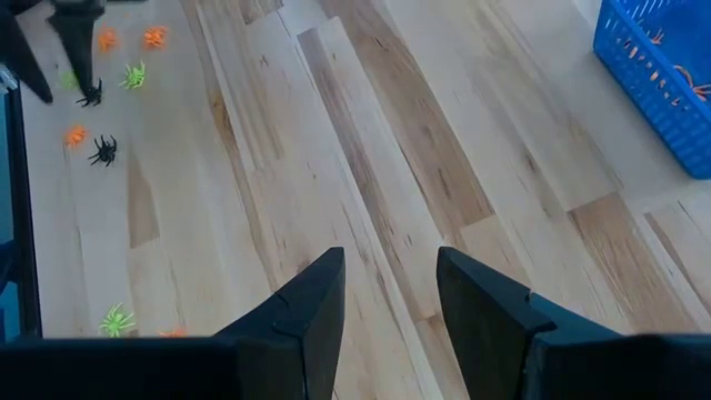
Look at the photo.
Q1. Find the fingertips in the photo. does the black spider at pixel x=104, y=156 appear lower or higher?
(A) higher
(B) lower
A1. A

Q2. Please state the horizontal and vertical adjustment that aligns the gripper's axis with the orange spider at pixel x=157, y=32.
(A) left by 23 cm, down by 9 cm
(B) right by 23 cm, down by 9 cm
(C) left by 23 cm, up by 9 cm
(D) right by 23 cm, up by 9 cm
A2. C

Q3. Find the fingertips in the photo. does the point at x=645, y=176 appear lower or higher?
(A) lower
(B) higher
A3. B

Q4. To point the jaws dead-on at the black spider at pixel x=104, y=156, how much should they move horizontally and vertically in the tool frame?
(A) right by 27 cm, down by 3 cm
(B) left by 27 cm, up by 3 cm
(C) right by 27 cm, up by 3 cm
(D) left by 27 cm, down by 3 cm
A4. D

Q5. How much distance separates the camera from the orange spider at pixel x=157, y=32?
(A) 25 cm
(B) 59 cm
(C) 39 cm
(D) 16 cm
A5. C

